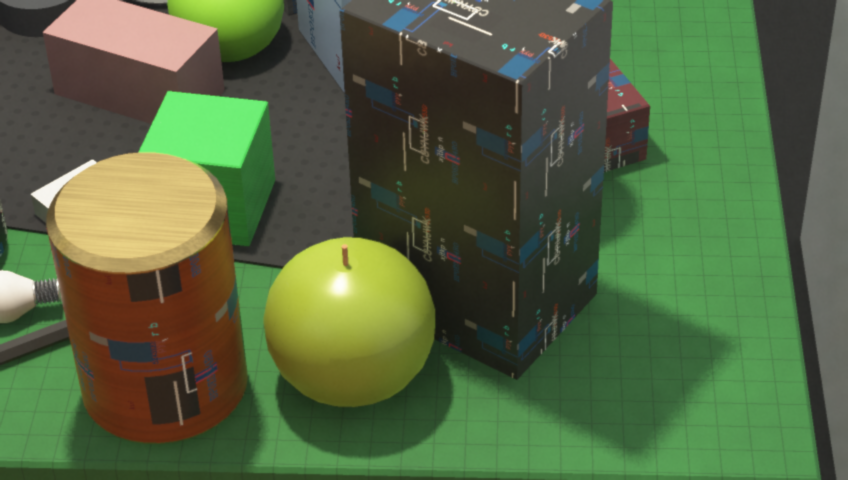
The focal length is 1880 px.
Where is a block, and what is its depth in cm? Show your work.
Pixel: (130, 57)
Opposite edges: (44, 36), (223, 87)
Size in pixels = √((223 - 44)² + (87 - 36)²) = 186 px
True size ≈ 9.6 cm
Depth = focal length × true size / size in pixels = 1880 × 9.6 / 186 = 97.0 cm
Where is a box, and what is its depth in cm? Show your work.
Pixel: (483, 159)
Opposite edges: (351, 190), (602, 190)
Size in pixels = 602 - 351 = 251 px
True size ≈ 11.1 cm
Depth = focal length × true size / size in pixels = 1880 × 11.1 / 251 = 83.1 cm
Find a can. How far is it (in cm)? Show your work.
Pixel: (150, 296)
Opposite edges: (124, 154), (182, 440)
Size in pixels = √((182 - 124)² + (440 - 154)²) = 292 px
True size ≈ 12.6 cm
Depth = focal length × true size / size in pixels = 1880 × 12.6 / 292 = 81.1 cm
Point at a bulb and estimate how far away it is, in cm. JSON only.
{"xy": [24, 295], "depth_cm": 86.6}
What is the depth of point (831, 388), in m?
1.895
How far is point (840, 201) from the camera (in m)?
1.859
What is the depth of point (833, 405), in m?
1.881
